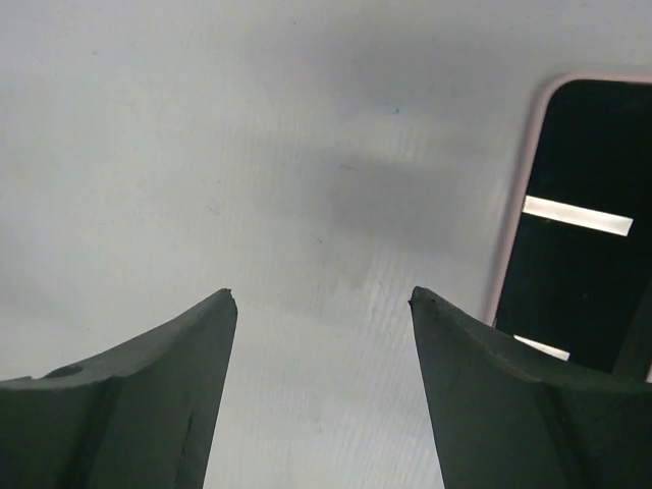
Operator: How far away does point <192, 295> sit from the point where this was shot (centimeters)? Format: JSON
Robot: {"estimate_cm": 25.5}
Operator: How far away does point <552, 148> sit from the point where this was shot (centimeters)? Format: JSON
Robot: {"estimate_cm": 17.8}
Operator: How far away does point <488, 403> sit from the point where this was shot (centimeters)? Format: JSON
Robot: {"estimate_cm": 7.9}
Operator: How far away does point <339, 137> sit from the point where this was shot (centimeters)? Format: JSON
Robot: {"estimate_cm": 20.5}
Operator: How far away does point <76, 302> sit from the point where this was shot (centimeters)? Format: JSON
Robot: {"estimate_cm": 28.5}
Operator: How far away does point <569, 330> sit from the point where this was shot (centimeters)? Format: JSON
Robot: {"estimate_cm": 19.3}
